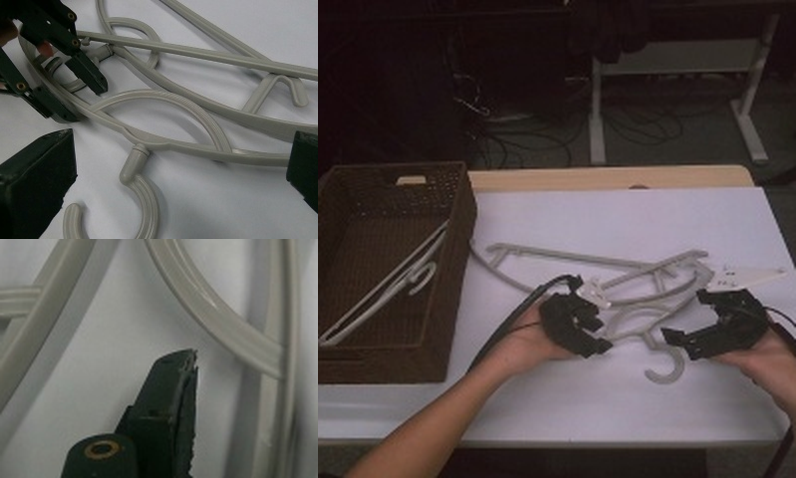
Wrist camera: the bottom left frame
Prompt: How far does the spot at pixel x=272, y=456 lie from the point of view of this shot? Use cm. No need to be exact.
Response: Measured from the camera, the spot at pixel x=272, y=456 is 9cm away.

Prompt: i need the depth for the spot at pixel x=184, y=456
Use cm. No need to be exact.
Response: The z-distance from the camera to the spot at pixel x=184, y=456 is 8cm.

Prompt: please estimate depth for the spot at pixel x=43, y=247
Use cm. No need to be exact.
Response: Looking through the camera, the spot at pixel x=43, y=247 is about 14cm away.

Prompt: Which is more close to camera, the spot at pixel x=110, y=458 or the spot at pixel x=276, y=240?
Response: Between the spot at pixel x=110, y=458 and the spot at pixel x=276, y=240, the lens is nearest to the spot at pixel x=110, y=458.

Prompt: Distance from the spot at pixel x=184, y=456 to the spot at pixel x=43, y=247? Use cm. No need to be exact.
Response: The distance separating the spot at pixel x=43, y=247 and the spot at pixel x=184, y=456 is roughly 9cm.

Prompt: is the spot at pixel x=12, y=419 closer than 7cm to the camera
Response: No.

